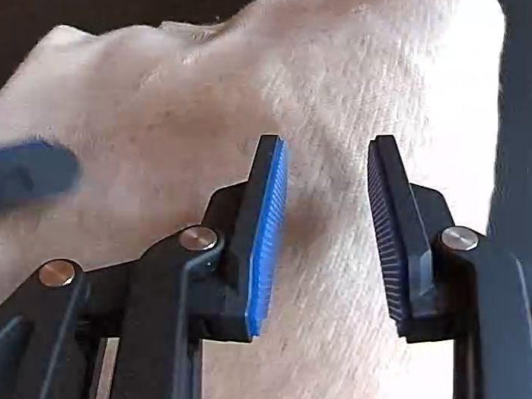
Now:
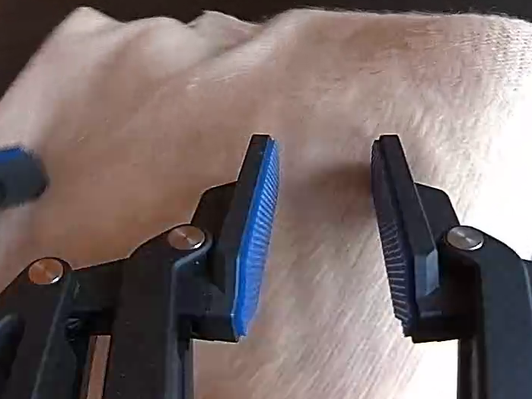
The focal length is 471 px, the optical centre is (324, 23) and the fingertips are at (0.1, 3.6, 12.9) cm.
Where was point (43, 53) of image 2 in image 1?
[27, 66]
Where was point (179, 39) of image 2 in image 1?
[156, 41]
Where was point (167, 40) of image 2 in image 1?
[145, 44]
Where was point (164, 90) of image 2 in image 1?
[151, 89]
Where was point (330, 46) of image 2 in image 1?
[304, 23]
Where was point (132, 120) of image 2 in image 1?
[116, 122]
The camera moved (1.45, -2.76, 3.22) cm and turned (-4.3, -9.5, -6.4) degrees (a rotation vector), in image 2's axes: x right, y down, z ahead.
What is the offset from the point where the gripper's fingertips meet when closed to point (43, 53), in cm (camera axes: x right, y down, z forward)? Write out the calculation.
Match in image 1: (27, 66)
Lens distortion: too large to triangulate
Estimated depth ≈ 23.6 cm
Right of the camera ≈ -16.2 cm
Down from the camera ≈ 1.7 cm
Offset = (right, down, depth) − fingertips = (-16.2, 1.7, 23.6) − (0.1, 3.6, 12.9) = (-16.3, -1.9, 10.7) cm
Would the fingertips close on that exact spot? no
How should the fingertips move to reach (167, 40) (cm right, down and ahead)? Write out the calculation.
Match in image 1: (145, 44)
Lens distortion: too large to triangulate
Estimated depth ≈ 22.7 cm
Right of the camera ≈ -7.9 cm
Down from the camera ≈ 0.8 cm
Offset = (right, down, depth) − fingertips = (-7.9, 0.8, 22.7) − (0.1, 3.6, 12.9) = (-8.0, -2.8, 9.8) cm
Would the fingertips close on that exact spot? no
